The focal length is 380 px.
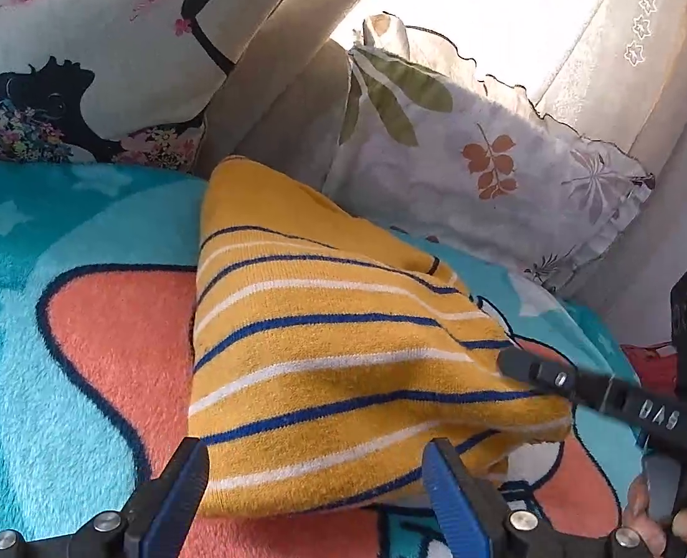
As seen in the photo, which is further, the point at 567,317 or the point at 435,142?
the point at 567,317

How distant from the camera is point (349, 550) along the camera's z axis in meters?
0.158

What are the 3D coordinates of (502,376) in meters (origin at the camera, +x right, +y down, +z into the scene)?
(0.086, 0.049, 0.187)

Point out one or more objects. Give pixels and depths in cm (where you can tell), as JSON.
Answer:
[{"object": "silhouette pillow", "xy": [71, 42]}, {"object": "leaf-print pillow", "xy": [482, 173], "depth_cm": 38.9}]

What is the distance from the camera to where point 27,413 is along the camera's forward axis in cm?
13.4

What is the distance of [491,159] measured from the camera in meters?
0.377

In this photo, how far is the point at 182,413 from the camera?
0.179 m

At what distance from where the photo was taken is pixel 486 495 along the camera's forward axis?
7.6 cm

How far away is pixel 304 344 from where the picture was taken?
16.1 cm

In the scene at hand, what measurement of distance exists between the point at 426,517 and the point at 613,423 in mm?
348

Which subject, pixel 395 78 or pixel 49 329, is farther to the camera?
pixel 395 78

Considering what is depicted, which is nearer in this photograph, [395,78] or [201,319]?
[201,319]

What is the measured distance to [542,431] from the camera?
7.14 inches

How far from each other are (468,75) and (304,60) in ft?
0.550

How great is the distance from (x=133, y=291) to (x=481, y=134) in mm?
347

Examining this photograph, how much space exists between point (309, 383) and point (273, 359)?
0.059ft

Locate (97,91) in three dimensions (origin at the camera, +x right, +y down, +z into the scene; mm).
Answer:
(-186, -158, 229)

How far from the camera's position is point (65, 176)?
27.4 cm
